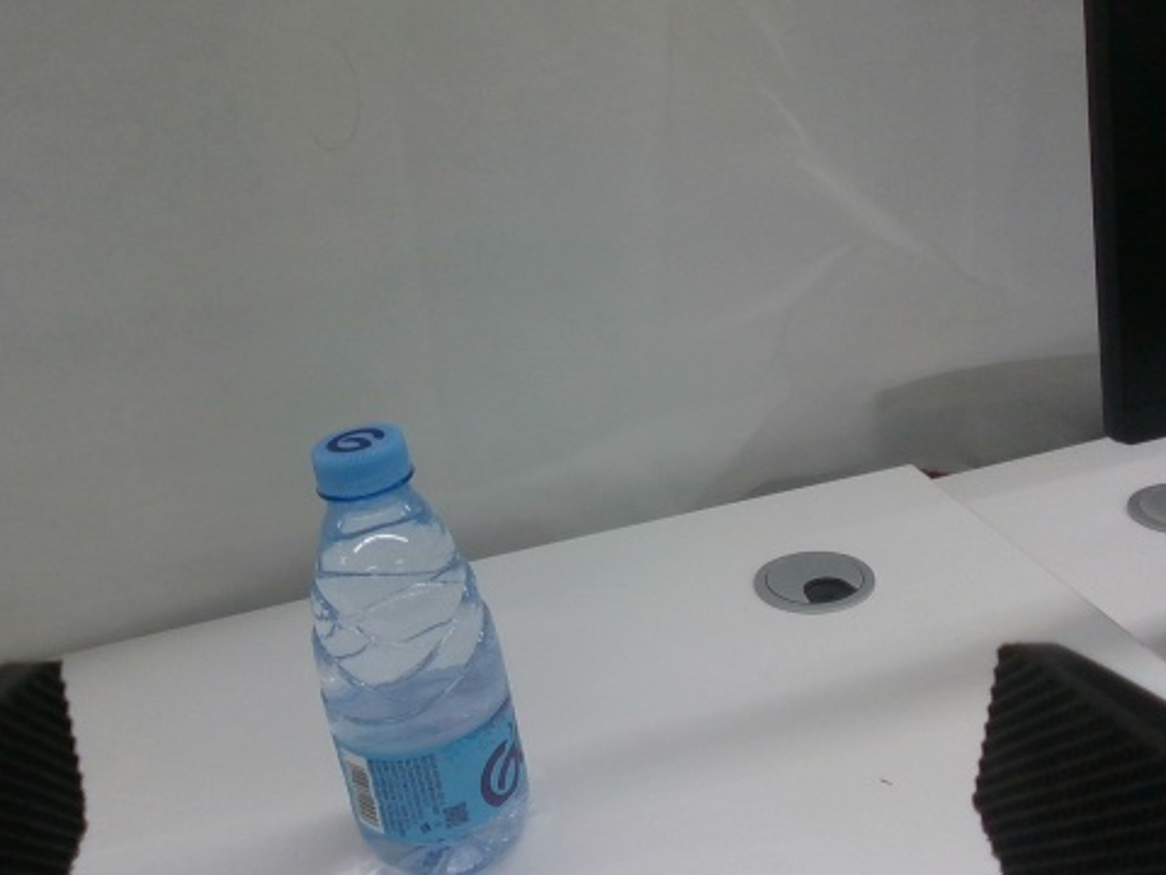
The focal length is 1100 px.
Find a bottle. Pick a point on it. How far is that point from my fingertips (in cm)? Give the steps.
Where the fingertips would meet: pixel (546, 740), depth ≈ 11.9 cm
Bottle: pixel (406, 647), depth ≈ 37.2 cm
Forward = object depth − fingertip depth = 37.2 − 11.9 = 25.3 cm
Right of the fingertips ≈ -3.2 cm
Down from the fingertips ≈ 3.7 cm
Distance = √(forward² + right² + down²) = √(25.3² + (-3.2)² + 3.7²) = 25.8 cm
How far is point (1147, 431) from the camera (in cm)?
46.7
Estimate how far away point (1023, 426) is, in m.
0.73
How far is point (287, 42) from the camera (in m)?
0.54
